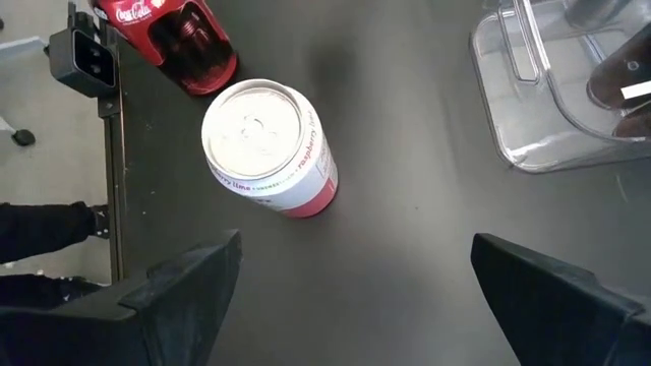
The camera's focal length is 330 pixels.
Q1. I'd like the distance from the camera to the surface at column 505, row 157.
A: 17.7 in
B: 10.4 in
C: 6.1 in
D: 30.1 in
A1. B

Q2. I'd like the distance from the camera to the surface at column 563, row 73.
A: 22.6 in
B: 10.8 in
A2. B

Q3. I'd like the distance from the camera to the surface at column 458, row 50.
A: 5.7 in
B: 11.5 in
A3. B

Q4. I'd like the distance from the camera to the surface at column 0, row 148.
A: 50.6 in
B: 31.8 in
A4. A

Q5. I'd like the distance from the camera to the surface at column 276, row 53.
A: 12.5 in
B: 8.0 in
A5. A

